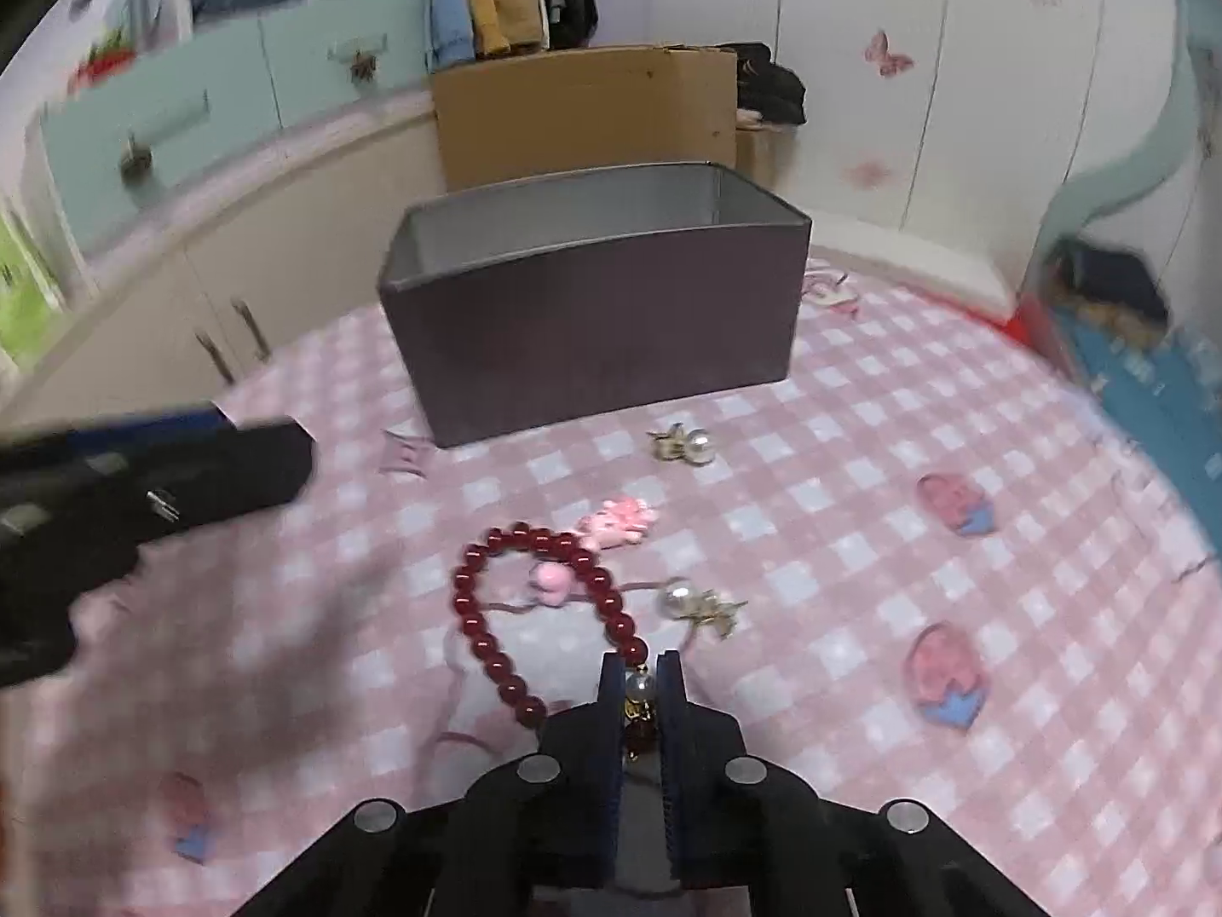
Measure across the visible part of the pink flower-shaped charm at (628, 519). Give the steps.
Real size ≈ 2.4 cm
Endpoints: (578, 531), (656, 513)
Apparent size = √((656 - 578)² + (531 - 513)²) = 80 px
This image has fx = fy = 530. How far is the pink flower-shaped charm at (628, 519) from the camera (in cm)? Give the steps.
Depth = focal length · real size / apparent size = 530 · 2.4 / 80 = 15.9 cm
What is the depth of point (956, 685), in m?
0.12
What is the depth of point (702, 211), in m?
0.22
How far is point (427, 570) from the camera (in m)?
0.15
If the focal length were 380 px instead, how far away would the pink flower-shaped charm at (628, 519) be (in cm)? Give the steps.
Depth = focal length · real size / apparent size = 380 · 2.4 / 80 = 11.4 cm
